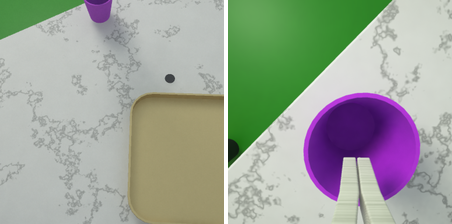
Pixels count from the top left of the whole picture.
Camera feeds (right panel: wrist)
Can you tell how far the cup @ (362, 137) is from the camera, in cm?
Roughly 22.5 centimetres

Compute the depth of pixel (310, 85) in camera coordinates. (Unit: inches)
Roughly 8.6 inches

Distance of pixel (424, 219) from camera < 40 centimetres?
Yes

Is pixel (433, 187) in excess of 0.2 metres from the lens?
Yes

